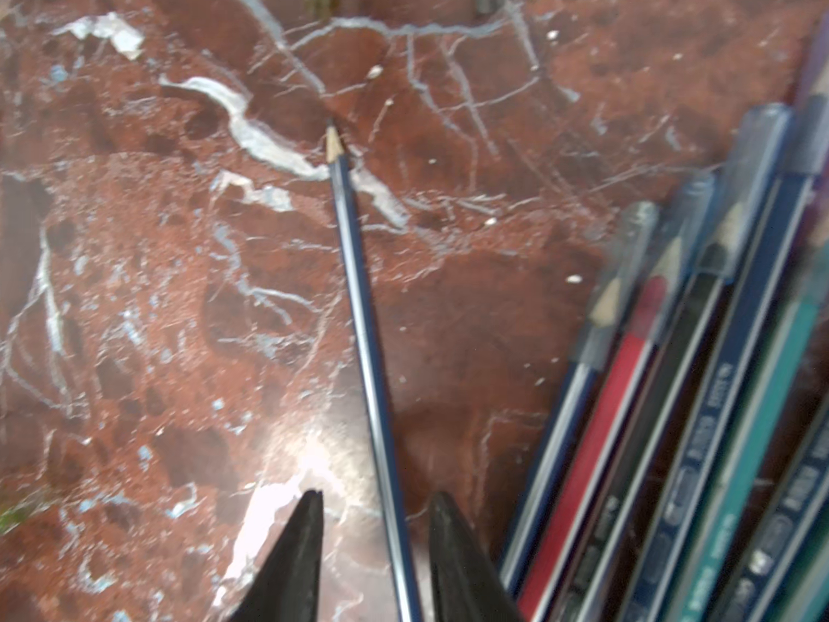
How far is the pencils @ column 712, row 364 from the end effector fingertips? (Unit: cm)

9.7 centimeters.

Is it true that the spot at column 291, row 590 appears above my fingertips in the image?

No.

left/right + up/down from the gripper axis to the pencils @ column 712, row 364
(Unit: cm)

Right: 9.1 centimeters / up: 2.8 centimeters.

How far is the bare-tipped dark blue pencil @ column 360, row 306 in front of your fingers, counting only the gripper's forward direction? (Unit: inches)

Approximately 2.0 inches.

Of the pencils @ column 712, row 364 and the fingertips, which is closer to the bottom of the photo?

The fingertips.

